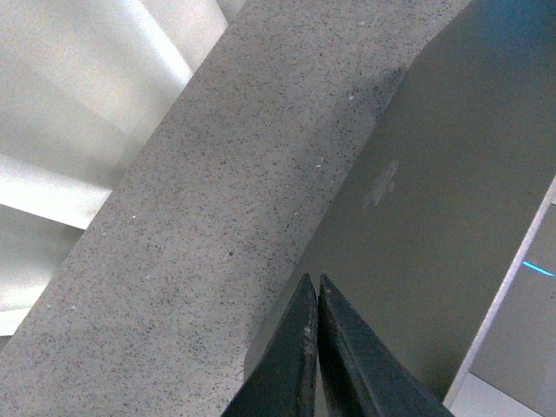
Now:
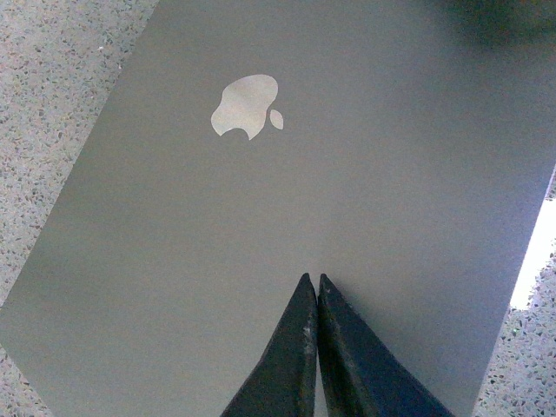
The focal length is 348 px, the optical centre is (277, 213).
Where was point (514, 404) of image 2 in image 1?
out of view
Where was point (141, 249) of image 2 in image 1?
hidden
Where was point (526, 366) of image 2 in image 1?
out of view
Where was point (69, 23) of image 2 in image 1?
[297, 145]
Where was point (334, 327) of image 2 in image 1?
on the gripper
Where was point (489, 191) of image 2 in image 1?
out of view
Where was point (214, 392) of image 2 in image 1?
out of view
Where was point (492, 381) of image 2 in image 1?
out of view
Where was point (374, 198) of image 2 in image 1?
out of view
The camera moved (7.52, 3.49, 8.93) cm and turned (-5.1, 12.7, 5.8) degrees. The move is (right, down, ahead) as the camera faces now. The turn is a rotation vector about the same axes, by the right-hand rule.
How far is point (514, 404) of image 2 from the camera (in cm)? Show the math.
In image 1: out of view, so can't triangulate
Depth by eye ≈ 15.3 cm
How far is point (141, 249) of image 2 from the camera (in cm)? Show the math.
In image 1: hidden, so can't triangulate
Depth by eye ≈ 16.7 cm
